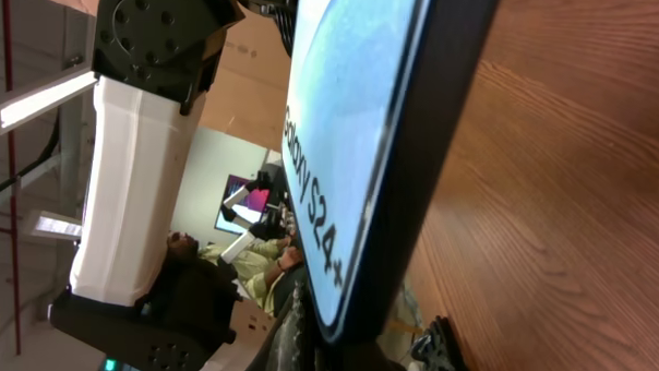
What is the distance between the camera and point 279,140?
84.7cm

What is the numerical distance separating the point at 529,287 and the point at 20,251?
14.789 ft

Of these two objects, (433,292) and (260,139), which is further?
(260,139)

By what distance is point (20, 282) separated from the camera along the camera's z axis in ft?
11.720

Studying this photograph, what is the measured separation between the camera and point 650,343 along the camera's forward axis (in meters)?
0.305

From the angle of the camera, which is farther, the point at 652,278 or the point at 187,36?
the point at 652,278

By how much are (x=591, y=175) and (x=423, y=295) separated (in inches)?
13.82

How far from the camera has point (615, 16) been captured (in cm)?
44.0

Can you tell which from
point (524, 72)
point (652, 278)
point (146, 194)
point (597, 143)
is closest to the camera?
point (146, 194)

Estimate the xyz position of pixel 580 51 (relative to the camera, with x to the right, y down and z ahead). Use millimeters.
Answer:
(345, -183, 476)

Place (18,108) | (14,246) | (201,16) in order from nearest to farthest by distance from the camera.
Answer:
(201,16) → (18,108) → (14,246)

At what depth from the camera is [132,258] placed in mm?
286

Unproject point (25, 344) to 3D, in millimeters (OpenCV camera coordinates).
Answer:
(-3205, 1675, 3753)

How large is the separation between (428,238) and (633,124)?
1.271 ft

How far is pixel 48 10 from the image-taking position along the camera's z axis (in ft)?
9.661

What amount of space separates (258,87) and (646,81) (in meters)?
0.662

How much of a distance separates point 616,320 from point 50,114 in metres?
4.109

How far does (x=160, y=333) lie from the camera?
306 millimetres

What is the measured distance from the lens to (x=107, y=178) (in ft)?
0.833

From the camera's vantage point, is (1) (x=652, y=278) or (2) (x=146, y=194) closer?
(2) (x=146, y=194)

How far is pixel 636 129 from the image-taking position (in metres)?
0.373

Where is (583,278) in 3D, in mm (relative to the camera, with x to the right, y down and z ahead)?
(273, 100, 377)

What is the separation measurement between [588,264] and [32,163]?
13.918 ft
